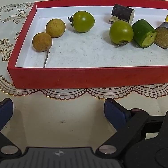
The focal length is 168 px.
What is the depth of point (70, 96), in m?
0.175
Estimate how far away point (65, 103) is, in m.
0.169
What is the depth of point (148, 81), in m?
0.167
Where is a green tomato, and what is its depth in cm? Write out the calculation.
Position in the image: (83, 21)
Edges: (76, 12), (88, 31)
Size in the image = √((88 - 76)² + (31 - 12)²) = 22 px
Actual size ≈ 3.5 cm
Depth = focal length × actual size / size in the image = 168 × 3.5 / 22 = 26.7 cm
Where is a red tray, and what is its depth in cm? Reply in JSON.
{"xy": [105, 77], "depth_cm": 16.4}
